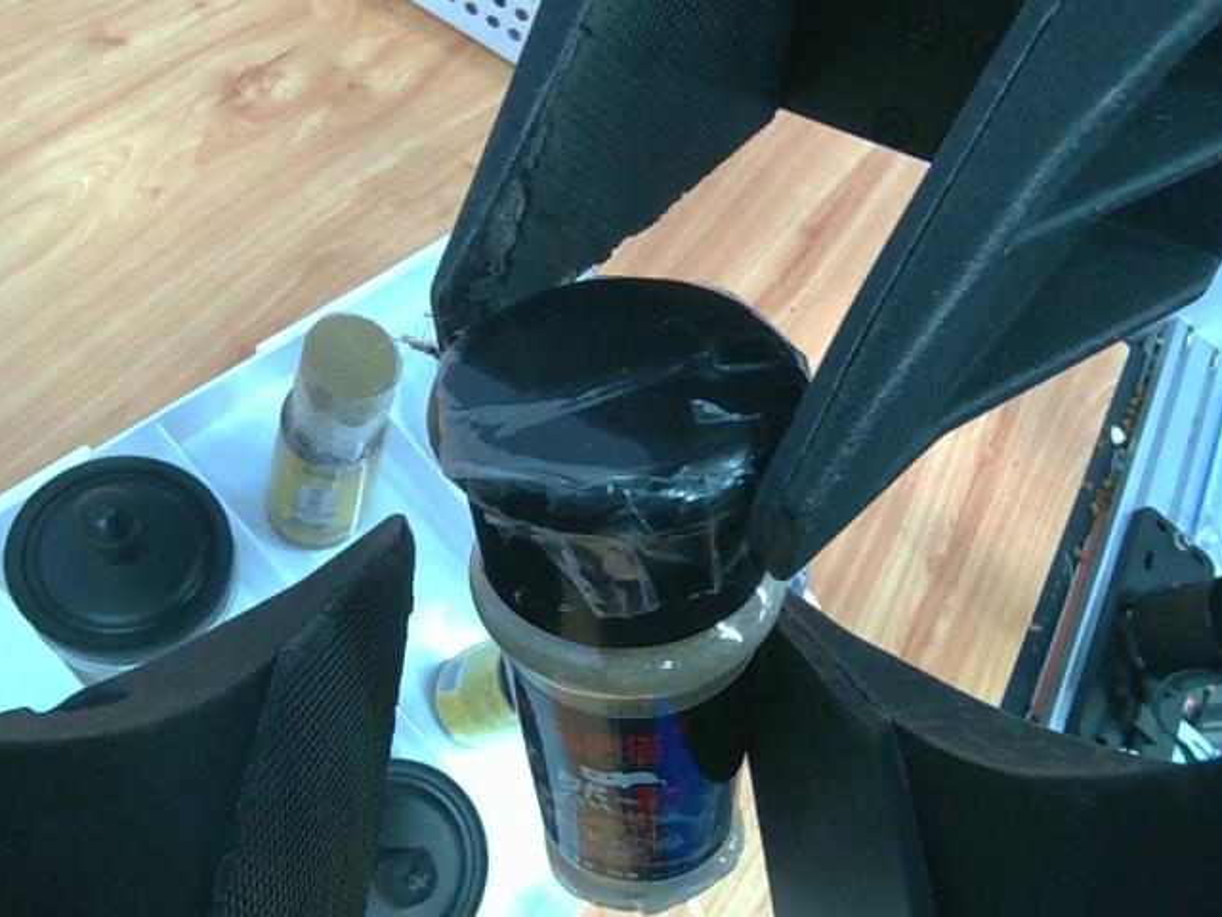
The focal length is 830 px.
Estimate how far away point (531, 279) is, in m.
0.103
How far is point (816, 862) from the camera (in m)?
0.094
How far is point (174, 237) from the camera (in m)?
0.404
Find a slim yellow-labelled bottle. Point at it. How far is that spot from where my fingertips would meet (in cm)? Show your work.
Where the fingertips would meet: pixel (572, 569), depth ≈ 14.9 cm
Slim yellow-labelled bottle: pixel (333, 411), depth ≈ 25.2 cm
Forward = object depth - fingertip depth = 25.2 - 14.9 = 10.3 cm
Right of the fingertips ≈ -7.3 cm
Down from the fingertips ≈ -3.5 cm
Distance = sqrt(forward^2 + right^2 + down^2) = sqrt(10.3^2 + (-7.3)^2 + (-3.5)^2) = 13.1 cm
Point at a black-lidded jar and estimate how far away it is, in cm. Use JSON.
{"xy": [119, 543], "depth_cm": 24.2}
